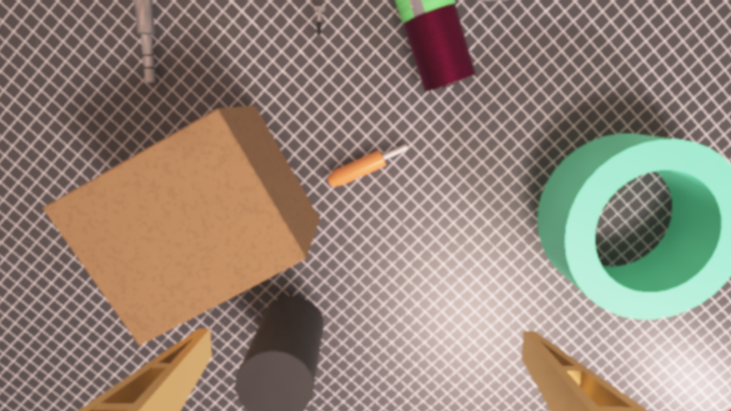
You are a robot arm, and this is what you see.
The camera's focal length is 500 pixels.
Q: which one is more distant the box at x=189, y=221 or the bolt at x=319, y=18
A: the bolt
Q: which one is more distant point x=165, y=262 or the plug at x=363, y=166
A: the plug at x=363, y=166
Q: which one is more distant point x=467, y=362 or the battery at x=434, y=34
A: point x=467, y=362
